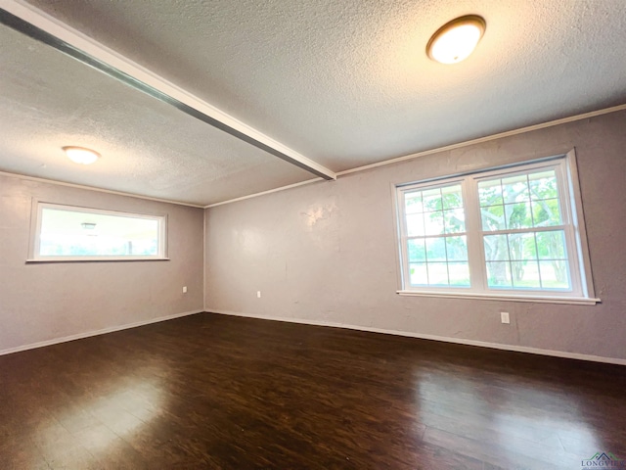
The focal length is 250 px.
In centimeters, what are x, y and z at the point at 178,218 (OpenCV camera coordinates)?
(-292, -35, 554)

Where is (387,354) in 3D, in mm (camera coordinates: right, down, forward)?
(829, 1327, 2820)

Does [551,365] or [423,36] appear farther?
[551,365]

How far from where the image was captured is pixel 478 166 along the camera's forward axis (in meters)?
3.09

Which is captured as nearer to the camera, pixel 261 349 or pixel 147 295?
pixel 261 349

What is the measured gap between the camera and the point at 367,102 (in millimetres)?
2277

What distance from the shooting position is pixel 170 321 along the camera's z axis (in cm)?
489

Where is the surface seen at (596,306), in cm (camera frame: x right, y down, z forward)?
(276, 70, 248)

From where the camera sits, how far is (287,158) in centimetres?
321

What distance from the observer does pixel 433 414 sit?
1738 mm

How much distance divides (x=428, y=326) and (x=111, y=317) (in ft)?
16.6

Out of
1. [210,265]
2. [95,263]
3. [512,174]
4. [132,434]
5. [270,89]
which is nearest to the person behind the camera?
[132,434]

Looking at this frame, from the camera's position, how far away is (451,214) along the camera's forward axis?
10.9 ft

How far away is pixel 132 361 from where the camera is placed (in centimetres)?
289

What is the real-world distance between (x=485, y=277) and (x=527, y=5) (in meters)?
2.59

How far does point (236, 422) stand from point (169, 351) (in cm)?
198

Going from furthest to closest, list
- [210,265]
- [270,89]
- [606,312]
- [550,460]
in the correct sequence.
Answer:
[210,265] > [606,312] > [270,89] > [550,460]

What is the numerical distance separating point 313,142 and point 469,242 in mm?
2282

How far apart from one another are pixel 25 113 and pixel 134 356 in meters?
2.66

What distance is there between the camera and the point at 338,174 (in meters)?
4.16

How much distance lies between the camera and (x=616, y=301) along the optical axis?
95.0 inches

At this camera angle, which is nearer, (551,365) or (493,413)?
(493,413)

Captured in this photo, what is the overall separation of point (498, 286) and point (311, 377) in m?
2.42
